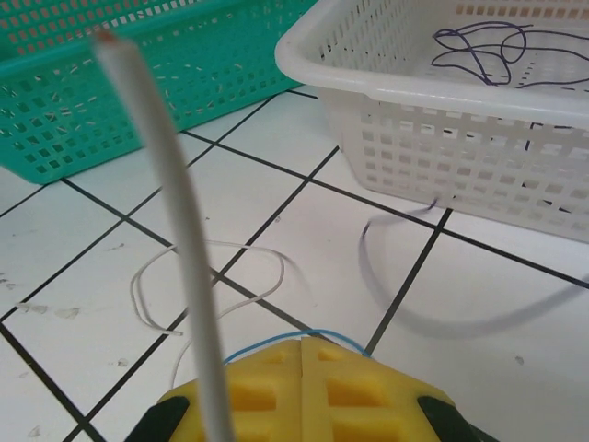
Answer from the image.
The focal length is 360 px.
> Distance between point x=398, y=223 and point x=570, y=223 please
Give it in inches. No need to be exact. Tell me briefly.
The distance of point x=398, y=223 from point x=570, y=223 is about 4 inches.
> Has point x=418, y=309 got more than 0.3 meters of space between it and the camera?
No.
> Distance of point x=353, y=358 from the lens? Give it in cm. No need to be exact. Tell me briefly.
In this image, the depth of point x=353, y=358 is roughly 8 centimeters.
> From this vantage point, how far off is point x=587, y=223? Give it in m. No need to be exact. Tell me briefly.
The distance from the camera to point x=587, y=223 is 0.19 meters.
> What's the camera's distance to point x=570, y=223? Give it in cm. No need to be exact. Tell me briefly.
In camera coordinates, point x=570, y=223 has a depth of 19 centimeters.
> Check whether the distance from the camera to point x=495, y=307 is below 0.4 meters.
Yes.
